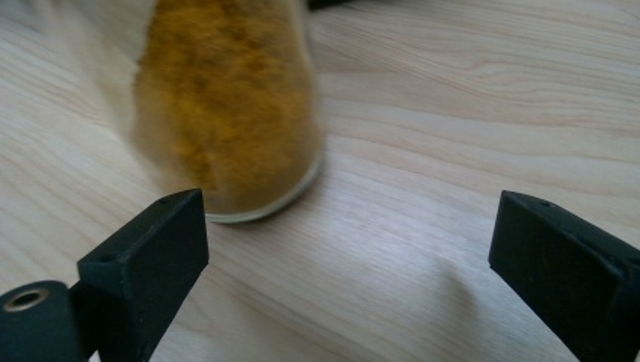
- pixel (332, 76) or pixel (414, 222) in front: pixel (414, 222)
- pixel (403, 205) camera distance: 6.9 cm
- spatial distance pixel (332, 76) to pixel (414, 222): 4.6 cm
- camera range to pixel (449, 142): 7.5 cm
- pixel (33, 190) depth (from camera): 7.5 cm
- camera depth of pixel (388, 196): 7.0 cm
- pixel (406, 42) camera range: 9.2 cm
